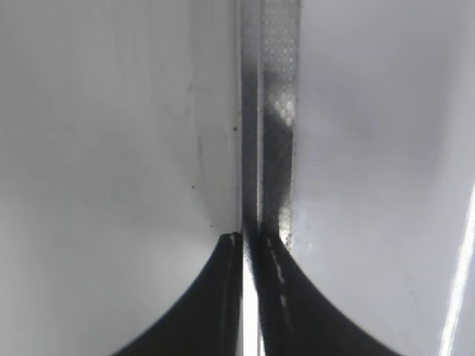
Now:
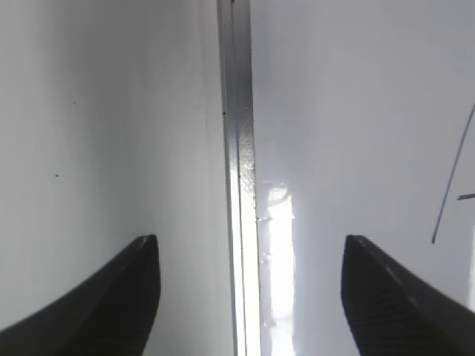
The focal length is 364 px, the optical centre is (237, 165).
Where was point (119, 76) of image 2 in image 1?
[8, 40]
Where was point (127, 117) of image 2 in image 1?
[35, 126]
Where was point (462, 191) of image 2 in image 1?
out of view
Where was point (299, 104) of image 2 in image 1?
[392, 105]
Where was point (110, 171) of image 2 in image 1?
[15, 226]
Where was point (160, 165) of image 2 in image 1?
[111, 216]
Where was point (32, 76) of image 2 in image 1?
out of view
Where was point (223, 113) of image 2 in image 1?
[235, 122]
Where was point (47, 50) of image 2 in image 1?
out of view
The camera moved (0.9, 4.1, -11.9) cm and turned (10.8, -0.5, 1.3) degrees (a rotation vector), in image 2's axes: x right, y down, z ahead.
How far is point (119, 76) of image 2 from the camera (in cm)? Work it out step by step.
Match in image 1: (8, 40)
Lens distortion: small
Without the rotation = (8, 40) rotated by (-10.8, 0.5, -1.3) degrees = (20, 118)
Parallax in x = 20 - 119 = -99 px
Pixels from centre = 20 - 237 = -217 px
Depth = (focal length × move right - pixels from centre × move ahead) / parallax = (364 × 0.9 - (-217) × (-11.9)) / (-99) = (327.6 - 2582.3) / (-99) = -2254.7 / (-99) = 22.8 cm
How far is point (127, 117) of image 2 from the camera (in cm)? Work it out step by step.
Match in image 1: (35, 126)
Lens distortion: small
Without the rotation = (35, 126) rotated by (-10.8, 0.5, -1.3) degrees = (39, 199)
Parallax in x = 39 - 127 = -88 px
Pixels from centre = 39 - 237 = -198 px
Depth = (focal length × move right - pixels from centre × move ahead) / parallax = (364 × 0.9 - (-198) × (-11.9)) / (-88) = (327.6 - 2356.2) / (-88) = -2028.6 / (-88) = 23.1 cm
